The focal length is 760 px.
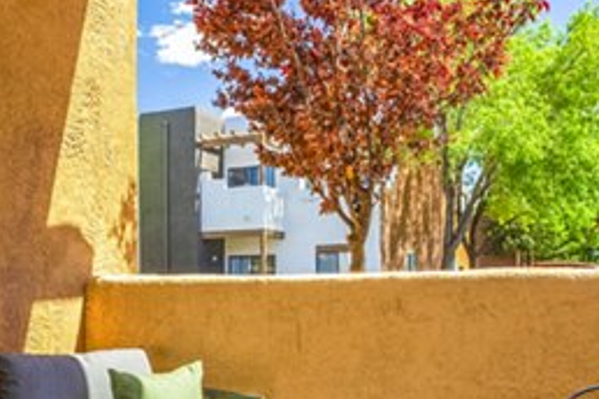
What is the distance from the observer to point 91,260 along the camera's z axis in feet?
11.7

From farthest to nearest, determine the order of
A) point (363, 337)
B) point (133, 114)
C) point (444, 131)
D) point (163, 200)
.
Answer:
point (163, 200), point (444, 131), point (133, 114), point (363, 337)

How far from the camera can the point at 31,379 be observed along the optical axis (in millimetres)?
2674

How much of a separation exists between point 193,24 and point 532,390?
133 inches

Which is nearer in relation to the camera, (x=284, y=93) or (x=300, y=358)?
(x=300, y=358)

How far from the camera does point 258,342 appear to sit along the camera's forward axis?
10.5ft

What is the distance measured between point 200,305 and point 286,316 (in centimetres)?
40

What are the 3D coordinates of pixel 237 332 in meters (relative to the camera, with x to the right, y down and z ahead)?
(-0.27, 0.58, 3.25)

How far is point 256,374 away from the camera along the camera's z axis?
319cm

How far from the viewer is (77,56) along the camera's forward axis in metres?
3.56

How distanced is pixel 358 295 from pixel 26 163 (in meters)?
1.49

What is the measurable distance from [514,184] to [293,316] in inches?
351

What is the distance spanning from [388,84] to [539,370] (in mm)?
2552

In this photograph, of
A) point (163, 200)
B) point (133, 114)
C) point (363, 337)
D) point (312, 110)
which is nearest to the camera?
point (363, 337)

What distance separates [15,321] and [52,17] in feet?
4.50

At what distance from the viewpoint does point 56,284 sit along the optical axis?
10.7ft

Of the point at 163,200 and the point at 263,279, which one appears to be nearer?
the point at 263,279

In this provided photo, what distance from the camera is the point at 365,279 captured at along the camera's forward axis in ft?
10.2

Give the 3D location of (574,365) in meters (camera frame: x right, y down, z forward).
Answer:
(0.95, 0.59, 2.82)

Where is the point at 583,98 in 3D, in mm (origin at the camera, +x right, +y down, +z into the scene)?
(4196, -1450, 12737)

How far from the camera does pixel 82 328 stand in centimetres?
346

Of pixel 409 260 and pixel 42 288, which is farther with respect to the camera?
pixel 409 260

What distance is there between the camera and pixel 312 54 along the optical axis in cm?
507
